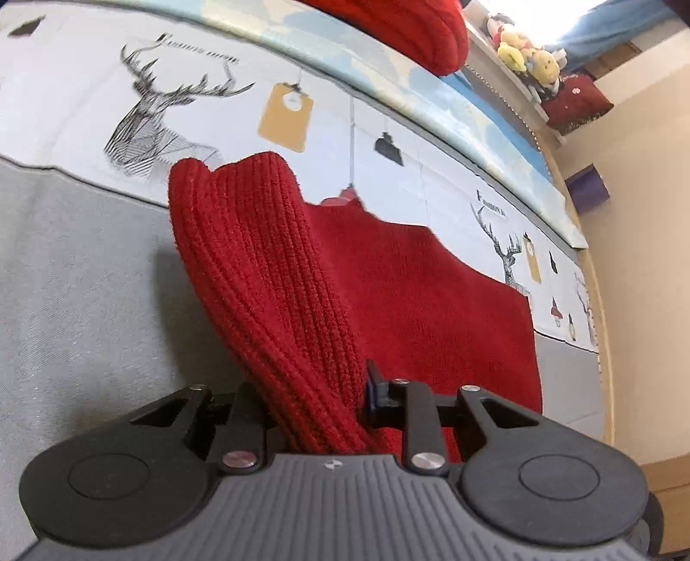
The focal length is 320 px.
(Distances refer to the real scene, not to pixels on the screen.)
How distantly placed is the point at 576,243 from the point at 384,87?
3.025ft

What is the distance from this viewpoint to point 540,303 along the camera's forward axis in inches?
23.26

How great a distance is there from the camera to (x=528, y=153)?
0.986 metres

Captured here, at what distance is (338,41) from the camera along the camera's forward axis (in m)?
0.487

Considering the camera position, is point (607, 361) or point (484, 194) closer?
point (484, 194)

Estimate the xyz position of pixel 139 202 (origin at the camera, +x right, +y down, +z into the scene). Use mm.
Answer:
(-164, -71, 224)

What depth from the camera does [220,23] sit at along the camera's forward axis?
0.331 meters

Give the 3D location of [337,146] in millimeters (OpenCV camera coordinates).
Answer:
(0, -182, 383)

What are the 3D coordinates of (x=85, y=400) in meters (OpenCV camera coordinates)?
(-0.172, 0.076, 0.160)

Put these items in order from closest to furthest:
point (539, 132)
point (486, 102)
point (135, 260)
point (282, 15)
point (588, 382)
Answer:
point (135, 260)
point (282, 15)
point (588, 382)
point (486, 102)
point (539, 132)

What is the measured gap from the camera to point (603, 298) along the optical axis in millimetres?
1115

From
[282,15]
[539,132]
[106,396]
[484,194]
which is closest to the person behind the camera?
[106,396]

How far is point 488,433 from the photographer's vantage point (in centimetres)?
6.7

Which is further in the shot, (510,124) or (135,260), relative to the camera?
(510,124)

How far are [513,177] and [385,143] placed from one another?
19.15 inches

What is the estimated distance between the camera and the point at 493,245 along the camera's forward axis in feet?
1.757

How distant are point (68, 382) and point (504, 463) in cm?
24.4

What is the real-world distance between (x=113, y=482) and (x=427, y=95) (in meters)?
0.763

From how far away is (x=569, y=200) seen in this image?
105.6 cm

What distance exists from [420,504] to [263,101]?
40.6 centimetres

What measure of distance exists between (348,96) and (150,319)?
427 millimetres

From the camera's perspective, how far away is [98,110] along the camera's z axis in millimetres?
215

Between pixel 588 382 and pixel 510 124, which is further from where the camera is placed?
pixel 510 124
